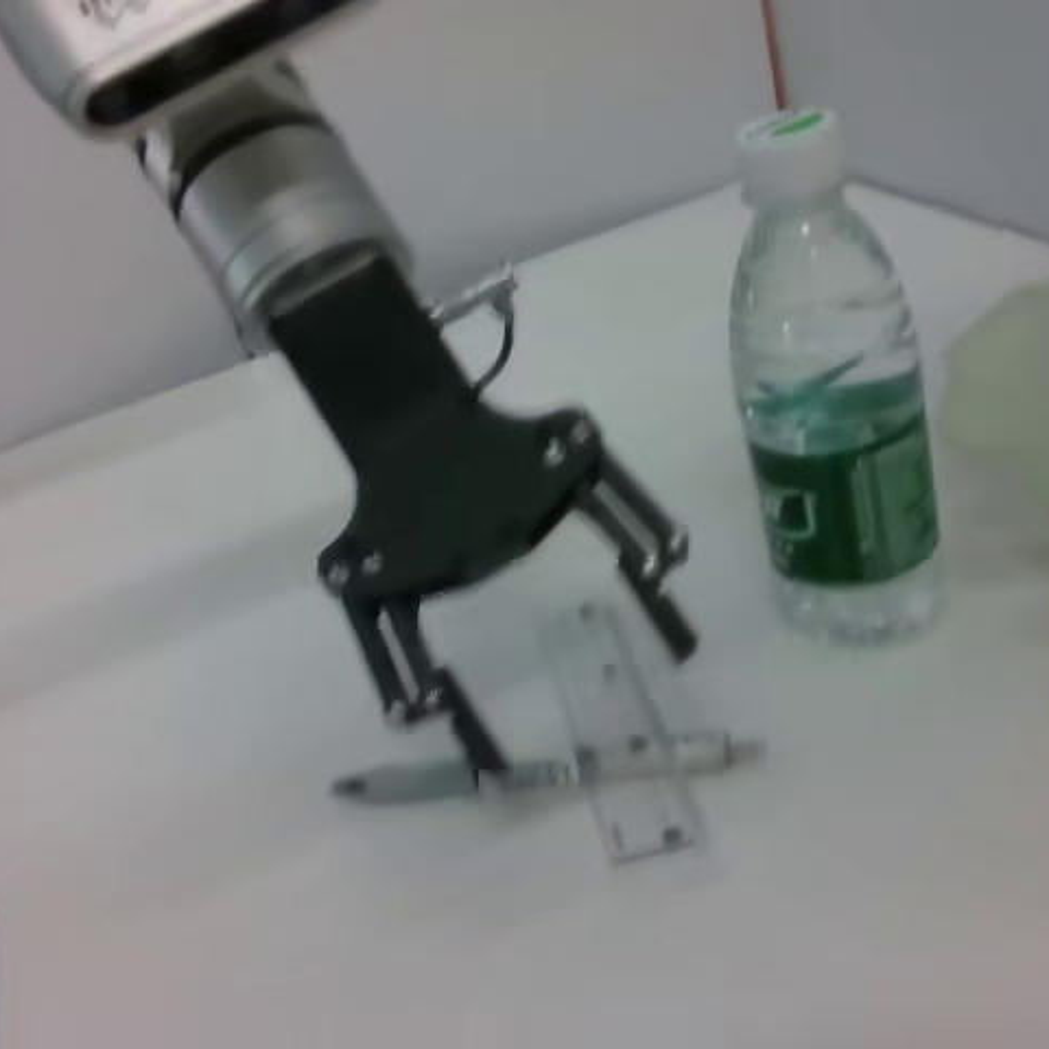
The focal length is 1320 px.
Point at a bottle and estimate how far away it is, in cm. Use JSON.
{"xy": [824, 339], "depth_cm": 40.0}
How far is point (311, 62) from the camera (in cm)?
80.1
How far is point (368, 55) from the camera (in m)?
0.816
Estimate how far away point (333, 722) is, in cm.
49.2
